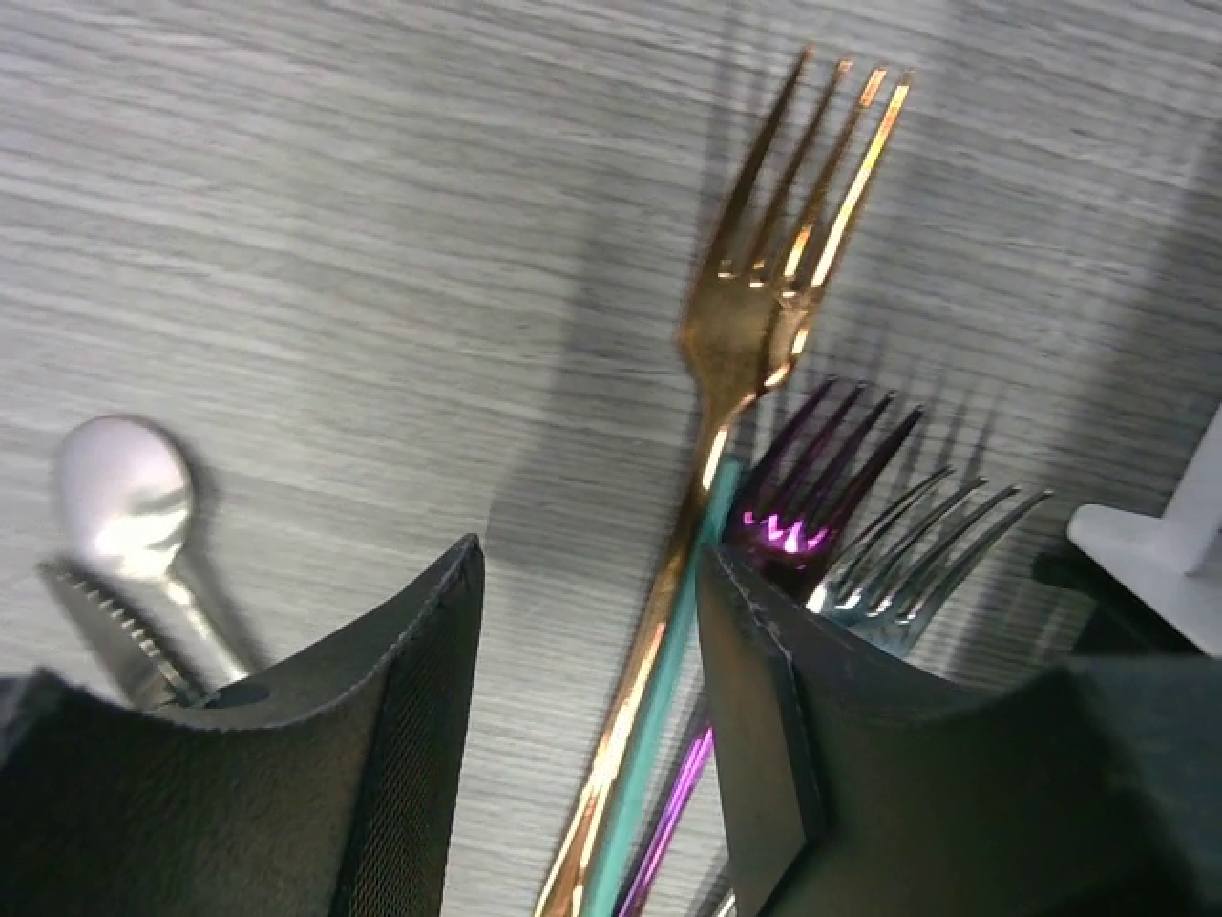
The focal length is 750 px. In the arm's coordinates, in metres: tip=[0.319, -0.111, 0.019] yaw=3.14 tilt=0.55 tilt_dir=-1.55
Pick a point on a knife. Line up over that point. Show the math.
Knife: at (134, 654)
Where the gripper would land: (596, 540)
Error right in the image ≈ -0.102 m
Error up in the image ≈ -0.028 m
Image right, in the arm's axes = (cos(yaw), sin(yaw)) = (cos(3.14), sin(3.14)) = (-1.000, 0.002)
Image up, in the arm's axes = (-sin(yaw), cos(yaw)) = (-0.002, -1.000)
Move = error right × image right + error up × image up = -0.102 × (-1.000, 0.002) + (-0.028) × (-0.002, -1.000) = (0.102, 0.028) m
New position = tip + move = (0.319, -0.111) + (0.102, 0.028) = (0.421, -0.083) m
Length of the move = √(0.102² + 0.028²) = 0.106 m
Lined up before the move (within 0.02 m)? 0.106 ≥ 0.02, so no
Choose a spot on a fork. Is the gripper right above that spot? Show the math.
Fork: at (757, 295)
Where the gripper would land: (596, 540)
Error right in the image ≈ 0.030 m
Error up in the image ≈ 0.050 m
Image right, in the arm's axes = (cos(yaw), sin(yaw)) = (cos(3.14), sin(3.14)) = (-1.000, 0.002)
Image up, in the arm's axes = (-sin(yaw), cos(yaw)) = (-0.002, -1.000)
Move = error right × image right + error up × image up = 0.030 × (-1.000, 0.002) + 0.050 × (-0.002, -1.000) = (-0.030, -0.050) m
New position = tip + move = (0.319, -0.111) + (-0.030, -0.050) = (0.289, -0.161) m
Length of the move = √((-0.030)² + (-0.050)²) = 0.058 m
Lined up (within 0.02 m)? 0.058 ≥ 0.02, so no
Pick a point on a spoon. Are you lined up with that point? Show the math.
Spoon: at (125, 491)
Where the gripper would land: (596, 540)
Error right in the image ≈ -0.096 m
Error up in the image ≈ 0.011 m
Image right, in the arm's axes = (cos(yaw), sin(yaw)) = (cos(3.14), sin(3.14)) = (-1.000, 0.002)
Image up, in the arm's axes = (-sin(yaw), cos(yaw)) = (-0.002, -1.000)
Move = error right × image right + error up × image up = -0.096 × (-1.000, 0.002) + 0.011 × (-0.002, -1.000) = (0.096, -0.011) m
New position = tip + move = (0.319, -0.111) + (0.096, -0.011) = (0.415, -0.122) m
Length of the move = √(0.096² + (-0.011)²) = 0.097 m
Lined up (within 0.02 m)? 0.097 ≥ 0.02, so no
